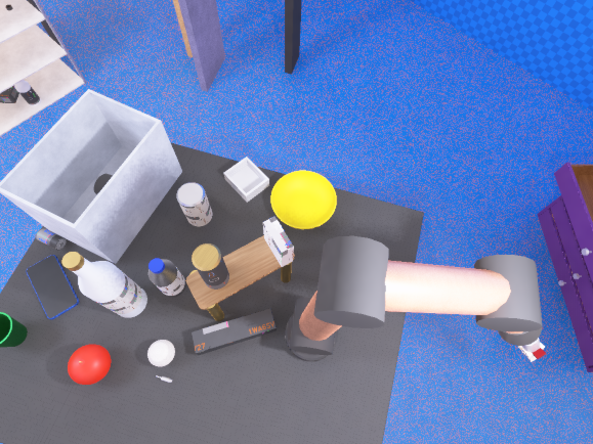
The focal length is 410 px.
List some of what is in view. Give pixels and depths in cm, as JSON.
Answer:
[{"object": "battery", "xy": [50, 238], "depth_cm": 100.8}, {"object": "ball", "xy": [161, 353], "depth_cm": 88.3}, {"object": "bottle", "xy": [166, 277], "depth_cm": 88.6}, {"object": "box", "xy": [234, 331], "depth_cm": 92.3}]

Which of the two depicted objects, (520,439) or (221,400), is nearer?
(221,400)

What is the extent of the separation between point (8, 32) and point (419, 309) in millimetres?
2301

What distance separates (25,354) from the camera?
92.9 cm

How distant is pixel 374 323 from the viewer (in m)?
0.526

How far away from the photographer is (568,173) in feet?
5.237

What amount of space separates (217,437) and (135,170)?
60.6cm

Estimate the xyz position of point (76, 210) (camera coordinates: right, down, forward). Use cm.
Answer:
(-57.1, -3.1, 107.5)

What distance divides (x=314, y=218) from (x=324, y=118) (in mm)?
1394

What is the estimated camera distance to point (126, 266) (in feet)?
3.341

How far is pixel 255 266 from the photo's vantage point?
881 millimetres

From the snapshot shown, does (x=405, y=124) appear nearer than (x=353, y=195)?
No

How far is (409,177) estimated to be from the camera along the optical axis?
2.188 meters

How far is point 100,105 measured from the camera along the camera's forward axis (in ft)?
3.277

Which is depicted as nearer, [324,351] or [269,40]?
[324,351]

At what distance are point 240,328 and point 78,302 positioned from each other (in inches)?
15.43

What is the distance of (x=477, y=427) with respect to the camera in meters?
1.693

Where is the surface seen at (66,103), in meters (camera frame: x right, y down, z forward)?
(-1.300, -0.669, 2.328)
